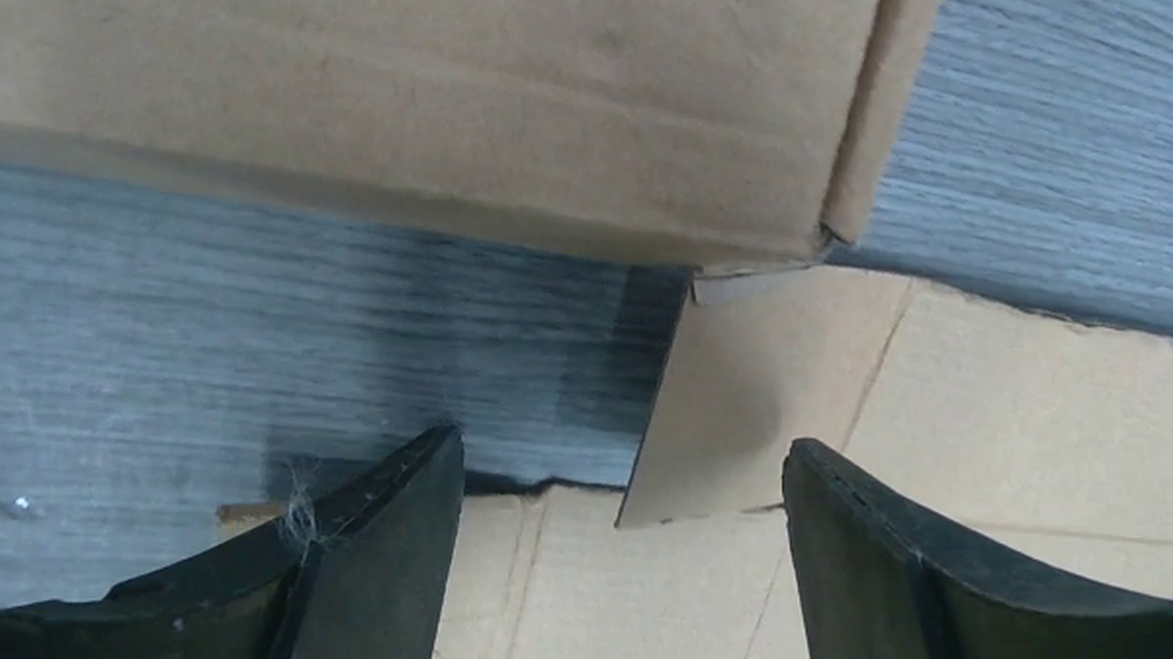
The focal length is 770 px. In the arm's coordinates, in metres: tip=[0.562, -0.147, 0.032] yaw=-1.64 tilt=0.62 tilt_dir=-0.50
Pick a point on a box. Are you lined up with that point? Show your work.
Box: at (650, 69)
Where the gripper would land if it went straight down: (601, 417)
Error right in the picture ≈ -0.012 m (as if seen from straight overhead; perspective puts the point's pixel right of the landing spot)
Error up in the picture ≈ 0.066 m
Picture right, in the arm's axes = (cos(yaw), sin(yaw)) = (cos(-1.64), sin(-1.64)) = (-0.069, -0.998)
Picture up, in the arm's axes = (-sin(yaw), cos(yaw)) = (0.998, -0.069)
Move = error right * picture right + error up * picture up = -0.012 * (-0.069, -0.998) + 0.066 * (0.998, -0.069) = (0.067, 0.007) m
Goal = tip + move = (0.562, -0.147) + (0.067, 0.007) = (0.629, -0.140) m
Distance to move = sqrt(0.067^2 + 0.007^2) = 0.067 m
Lined up (within 0.02 m)? 0.067 >= 0.02, so no
